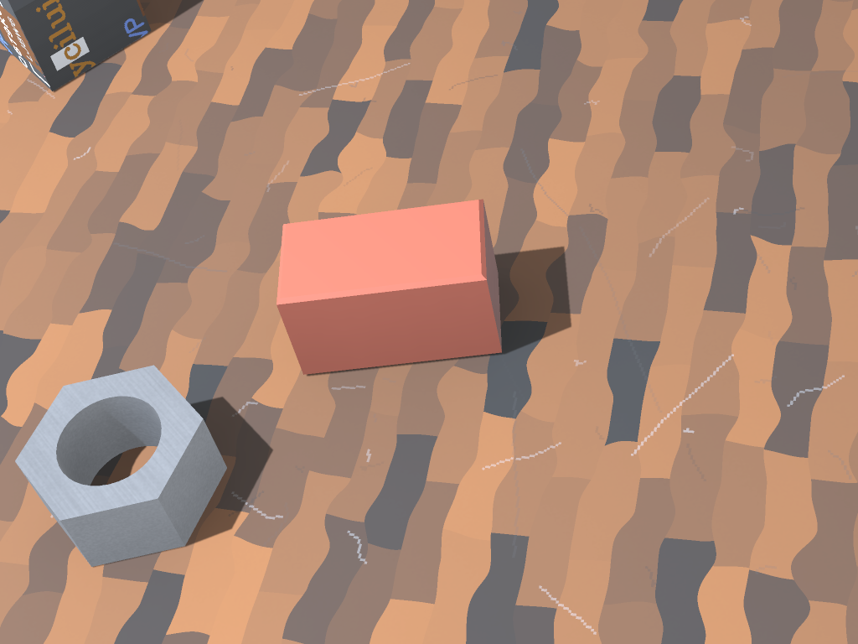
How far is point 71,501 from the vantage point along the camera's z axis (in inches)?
12.59

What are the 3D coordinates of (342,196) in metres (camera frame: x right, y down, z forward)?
(-0.024, -0.034, 0.397)

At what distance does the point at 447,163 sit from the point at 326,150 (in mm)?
37

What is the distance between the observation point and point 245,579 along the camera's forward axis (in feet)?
1.060

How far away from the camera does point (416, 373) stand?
353 mm

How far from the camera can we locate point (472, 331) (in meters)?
0.345

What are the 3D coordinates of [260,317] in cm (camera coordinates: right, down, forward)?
(-4.4, -0.1, 37.3)

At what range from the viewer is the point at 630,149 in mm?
390

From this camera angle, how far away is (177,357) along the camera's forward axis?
0.369 meters

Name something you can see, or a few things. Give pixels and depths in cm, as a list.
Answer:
- block (390, 288): 33.3 cm

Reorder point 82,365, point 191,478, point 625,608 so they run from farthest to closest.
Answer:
point 82,365 → point 191,478 → point 625,608

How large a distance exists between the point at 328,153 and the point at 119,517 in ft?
0.440

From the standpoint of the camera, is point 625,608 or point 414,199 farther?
point 414,199

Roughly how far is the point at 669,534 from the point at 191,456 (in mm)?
108

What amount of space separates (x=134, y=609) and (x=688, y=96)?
202mm

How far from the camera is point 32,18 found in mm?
429

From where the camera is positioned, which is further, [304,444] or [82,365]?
[82,365]

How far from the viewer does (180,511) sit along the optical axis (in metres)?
0.327
